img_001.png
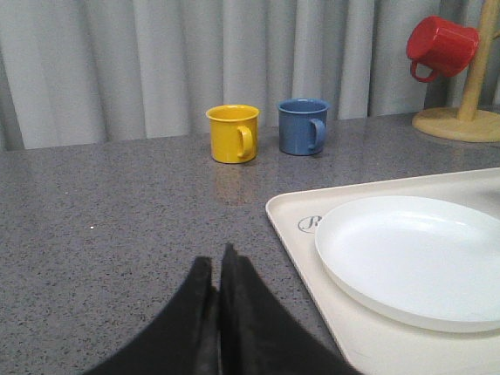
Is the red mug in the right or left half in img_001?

Right

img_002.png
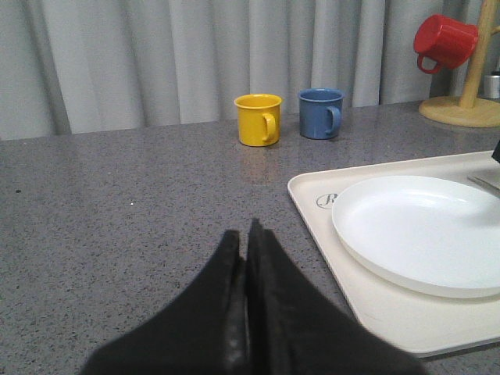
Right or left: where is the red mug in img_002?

Right

